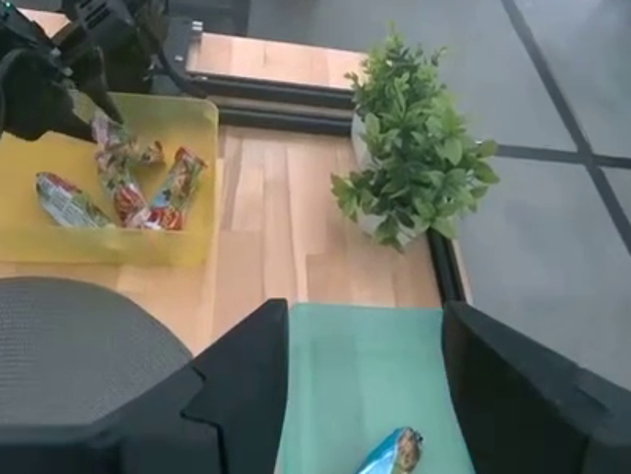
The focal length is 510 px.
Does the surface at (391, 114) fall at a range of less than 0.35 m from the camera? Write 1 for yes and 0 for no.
0
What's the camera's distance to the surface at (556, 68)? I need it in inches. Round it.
104 in
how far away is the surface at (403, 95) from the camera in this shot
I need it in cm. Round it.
53 cm
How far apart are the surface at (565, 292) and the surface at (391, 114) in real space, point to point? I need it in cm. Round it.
150 cm
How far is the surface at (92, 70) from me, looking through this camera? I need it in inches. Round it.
17 in
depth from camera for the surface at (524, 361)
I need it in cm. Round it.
8 cm
